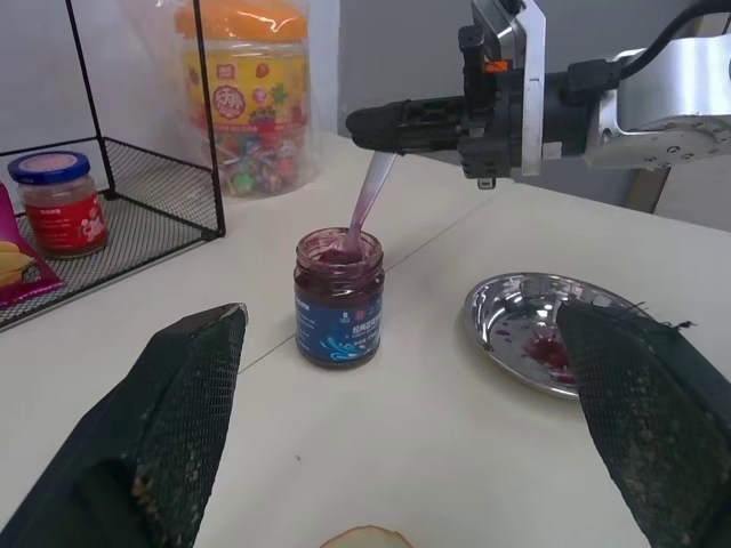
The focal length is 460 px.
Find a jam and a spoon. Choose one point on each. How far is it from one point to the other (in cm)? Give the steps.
Jam: pixel (338, 296), depth ≈ 26.8 cm
Spoon: pixel (368, 202), depth ≈ 28.0 cm
Offset across the image ≈ 6.0 cm
Depth offset = 28.0 − 26.8 = 1.2 cm
Distance = √(offset across the image² + depth offset²) = √(6.0² + 1.2²) = 6.1 cm
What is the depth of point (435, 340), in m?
0.330
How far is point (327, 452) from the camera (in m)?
0.244
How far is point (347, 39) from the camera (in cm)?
77.4
